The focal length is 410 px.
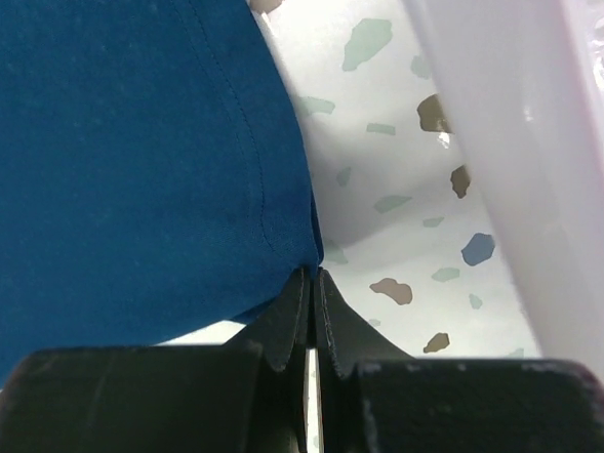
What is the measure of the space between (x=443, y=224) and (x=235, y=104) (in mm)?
94

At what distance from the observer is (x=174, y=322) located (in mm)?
201

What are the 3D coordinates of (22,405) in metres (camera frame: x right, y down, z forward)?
(-0.022, 0.014, 0.032)

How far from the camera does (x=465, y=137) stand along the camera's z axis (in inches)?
5.69

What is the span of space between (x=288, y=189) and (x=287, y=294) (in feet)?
0.186

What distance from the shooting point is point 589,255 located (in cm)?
15.4

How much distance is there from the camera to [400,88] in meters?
0.142

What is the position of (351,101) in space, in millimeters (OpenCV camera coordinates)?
(18, -46, 147)

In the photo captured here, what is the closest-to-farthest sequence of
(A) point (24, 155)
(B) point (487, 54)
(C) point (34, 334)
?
(B) point (487, 54), (A) point (24, 155), (C) point (34, 334)

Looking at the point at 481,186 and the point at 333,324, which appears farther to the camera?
the point at 481,186

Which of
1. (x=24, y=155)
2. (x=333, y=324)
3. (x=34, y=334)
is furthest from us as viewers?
(x=34, y=334)

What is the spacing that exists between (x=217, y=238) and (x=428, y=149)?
0.302ft

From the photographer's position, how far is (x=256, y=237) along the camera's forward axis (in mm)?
166

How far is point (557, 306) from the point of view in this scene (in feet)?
0.548

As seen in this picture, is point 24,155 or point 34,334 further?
point 34,334

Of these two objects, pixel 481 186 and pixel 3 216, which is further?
pixel 3 216

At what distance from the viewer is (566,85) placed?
0.426ft

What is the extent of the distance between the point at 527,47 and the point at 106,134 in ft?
0.522

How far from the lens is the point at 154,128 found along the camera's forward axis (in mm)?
160

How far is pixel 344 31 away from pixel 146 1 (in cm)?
6.9

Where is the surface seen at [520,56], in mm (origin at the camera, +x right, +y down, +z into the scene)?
(72, -56, 129)

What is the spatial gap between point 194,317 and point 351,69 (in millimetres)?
132

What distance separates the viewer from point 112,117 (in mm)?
162
